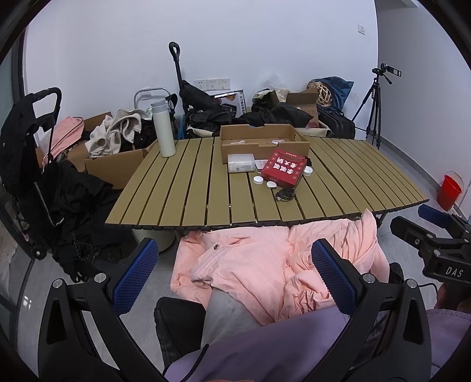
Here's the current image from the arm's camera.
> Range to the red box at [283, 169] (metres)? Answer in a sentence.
The red box at [283, 169] has a depth from the camera of 0.497 m.
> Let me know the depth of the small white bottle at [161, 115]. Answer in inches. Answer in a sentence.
The small white bottle at [161, 115] lies at roughly 22.5 in from the camera.
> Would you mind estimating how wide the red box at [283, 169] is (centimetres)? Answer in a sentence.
From the image, the width of the red box at [283, 169] is estimated at 10.7 cm.
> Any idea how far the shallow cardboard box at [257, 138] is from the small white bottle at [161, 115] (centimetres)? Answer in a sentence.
The real-world distance between the shallow cardboard box at [257, 138] and the small white bottle at [161, 115] is approximately 41.3 cm.
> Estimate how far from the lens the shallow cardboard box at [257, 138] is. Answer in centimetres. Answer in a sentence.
The estimated depth of the shallow cardboard box at [257, 138] from the camera is 76.7 cm.
